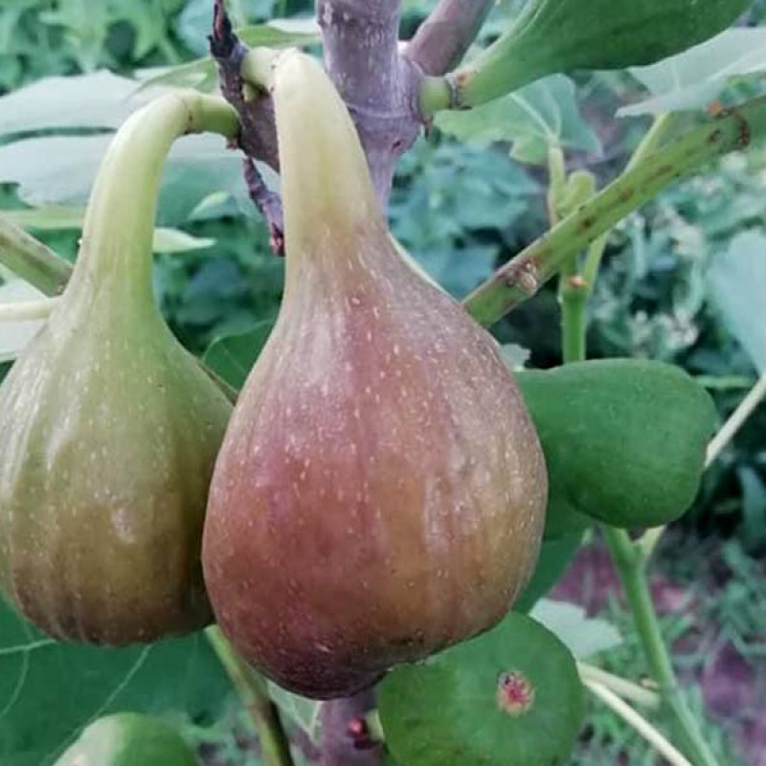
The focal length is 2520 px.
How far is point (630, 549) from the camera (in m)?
0.507
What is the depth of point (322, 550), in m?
0.346
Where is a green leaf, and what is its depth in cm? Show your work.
Position in the image: (528, 121)
Edge pixels: (436, 123), (583, 121)
Size in pixels = sqrt((583 - 436)^2 + (123 - 121)^2) = 147 px
Actual size: about 3.3 cm
Distance from the camera = focal length * actual size / size in pixels = 2520 * 3.3 / 147 = 56.6 cm
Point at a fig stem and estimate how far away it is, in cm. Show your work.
Position in the image: (142, 181)
Edge pixels: (73, 282), (191, 91)
Size in pixels = sqrt((191 - 73)^2 + (282 - 91)^2) = 225 px
Actual size: about 3.3 cm
Distance from the camera = focal length * actual size / size in pixels = 2520 * 3.3 / 225 = 37.0 cm
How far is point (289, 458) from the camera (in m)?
0.346
